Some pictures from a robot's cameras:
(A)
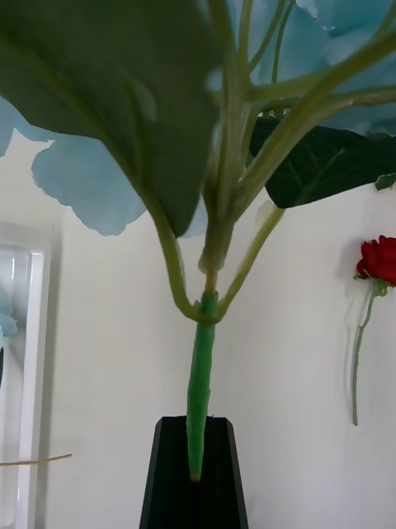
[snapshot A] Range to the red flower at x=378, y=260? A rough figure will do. 18 inches
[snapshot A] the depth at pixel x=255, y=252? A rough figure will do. 18 inches
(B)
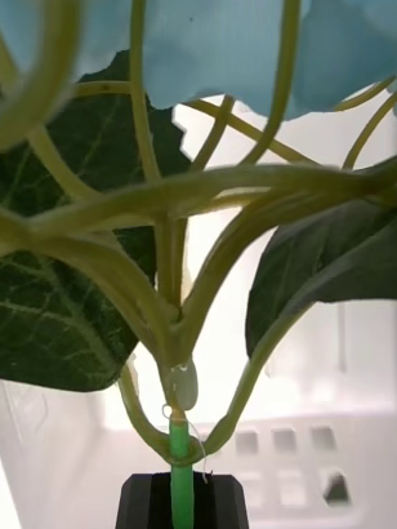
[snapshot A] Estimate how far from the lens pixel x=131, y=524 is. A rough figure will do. 17 inches
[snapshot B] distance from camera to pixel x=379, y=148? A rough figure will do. 12 inches
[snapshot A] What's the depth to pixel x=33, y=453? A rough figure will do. 14 inches
